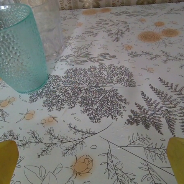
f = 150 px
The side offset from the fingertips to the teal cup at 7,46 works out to 3.3 in to the left.
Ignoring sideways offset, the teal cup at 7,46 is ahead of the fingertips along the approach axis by 3.2 in.
